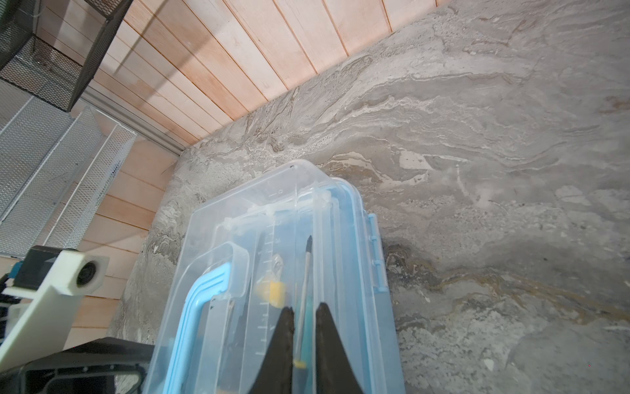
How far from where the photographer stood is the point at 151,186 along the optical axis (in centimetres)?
71.1

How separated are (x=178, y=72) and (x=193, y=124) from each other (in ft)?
0.55

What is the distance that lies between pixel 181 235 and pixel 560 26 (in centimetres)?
61.5

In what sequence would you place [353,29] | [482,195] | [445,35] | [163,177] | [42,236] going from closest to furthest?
[482,195] < [445,35] < [353,29] < [42,236] < [163,177]

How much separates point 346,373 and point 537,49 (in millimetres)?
302

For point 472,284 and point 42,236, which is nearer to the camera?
point 472,284

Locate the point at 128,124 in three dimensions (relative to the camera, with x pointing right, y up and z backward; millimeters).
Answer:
(-496, 189, -638)

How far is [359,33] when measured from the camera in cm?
37.7

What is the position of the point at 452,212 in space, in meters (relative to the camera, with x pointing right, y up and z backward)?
(0.133, -0.015, -0.190)

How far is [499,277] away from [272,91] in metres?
0.49

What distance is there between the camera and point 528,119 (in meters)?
0.18

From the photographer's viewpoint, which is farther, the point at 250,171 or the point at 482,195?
the point at 250,171

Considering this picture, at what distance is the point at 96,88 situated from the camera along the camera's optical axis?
600mm

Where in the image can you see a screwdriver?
(305, 270)

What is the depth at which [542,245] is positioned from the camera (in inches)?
5.93

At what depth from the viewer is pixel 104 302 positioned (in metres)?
0.59

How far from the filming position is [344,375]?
0.06 meters

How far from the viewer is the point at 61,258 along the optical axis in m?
0.18

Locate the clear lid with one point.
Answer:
[273,219]
